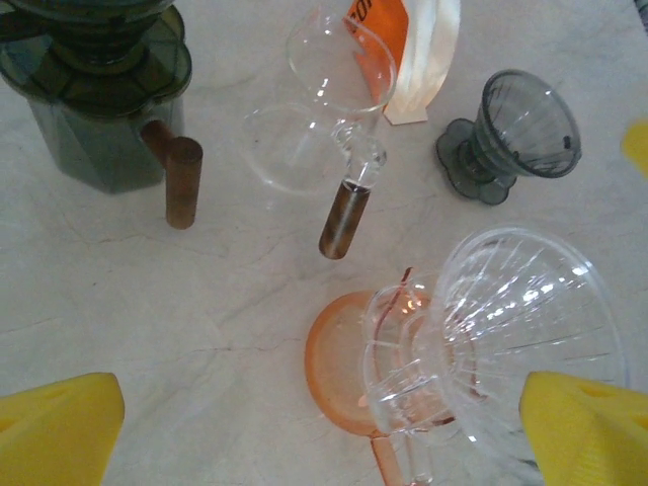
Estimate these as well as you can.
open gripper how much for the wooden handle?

About 2.1 cm, judging by the image.

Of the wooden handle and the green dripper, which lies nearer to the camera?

The nearer one is the green dripper.

